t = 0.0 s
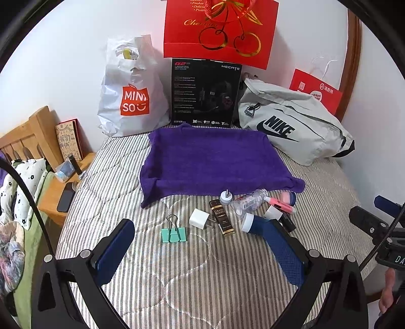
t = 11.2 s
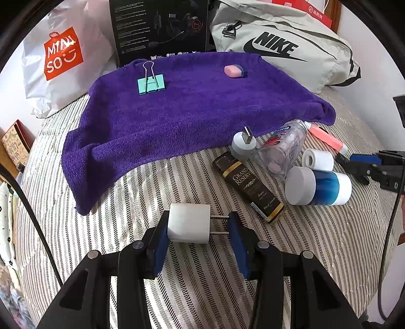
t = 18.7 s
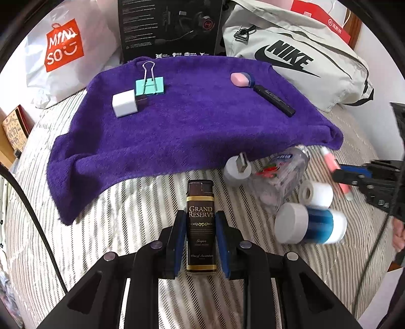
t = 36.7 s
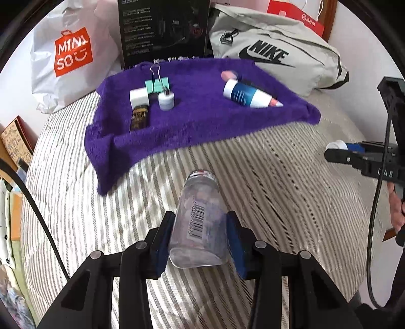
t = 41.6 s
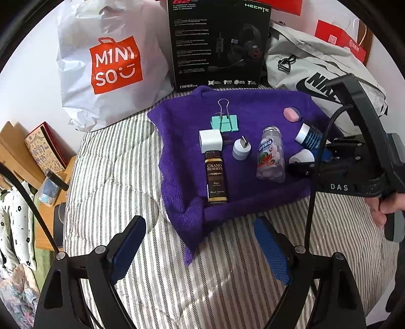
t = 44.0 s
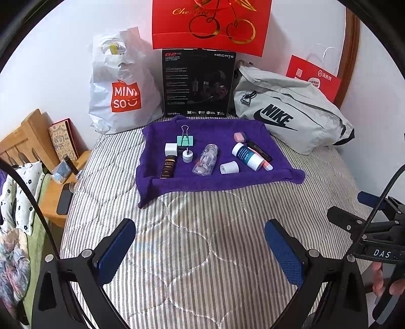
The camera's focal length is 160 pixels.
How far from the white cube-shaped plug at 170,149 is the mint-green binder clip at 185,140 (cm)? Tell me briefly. 5.8 centimetres
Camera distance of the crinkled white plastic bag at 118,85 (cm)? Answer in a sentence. Its depth is about 31.4 centimetres.
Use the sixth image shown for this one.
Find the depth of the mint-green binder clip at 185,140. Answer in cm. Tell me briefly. Roughly 39.4 centimetres from the viewpoint.
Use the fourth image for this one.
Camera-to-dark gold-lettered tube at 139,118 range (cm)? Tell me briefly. Maybe 18.9 centimetres.
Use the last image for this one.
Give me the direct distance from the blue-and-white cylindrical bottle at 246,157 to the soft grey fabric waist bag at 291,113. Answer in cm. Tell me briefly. Estimated: 20.7 centimetres.
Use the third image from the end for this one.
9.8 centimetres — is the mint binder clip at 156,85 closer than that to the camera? no
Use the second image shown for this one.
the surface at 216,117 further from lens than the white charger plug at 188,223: yes
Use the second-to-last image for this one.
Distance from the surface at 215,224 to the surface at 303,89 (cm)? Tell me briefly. About 36.5 centimetres apart.
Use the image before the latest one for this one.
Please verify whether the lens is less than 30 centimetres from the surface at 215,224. yes
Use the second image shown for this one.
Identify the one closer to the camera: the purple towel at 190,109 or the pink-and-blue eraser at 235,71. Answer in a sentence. That would be the purple towel.
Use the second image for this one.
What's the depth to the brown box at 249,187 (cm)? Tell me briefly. Looks like 13.1 centimetres.
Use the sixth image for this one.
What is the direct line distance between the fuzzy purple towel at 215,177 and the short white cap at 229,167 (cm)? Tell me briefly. Looks like 4.7 centimetres.
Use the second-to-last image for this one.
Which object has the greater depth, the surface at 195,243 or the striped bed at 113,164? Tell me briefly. the striped bed at 113,164
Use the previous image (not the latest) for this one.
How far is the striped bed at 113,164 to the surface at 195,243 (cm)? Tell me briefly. Best guess: 18.5 centimetres.
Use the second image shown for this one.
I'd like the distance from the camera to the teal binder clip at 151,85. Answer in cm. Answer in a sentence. It's 20.6 centimetres away.
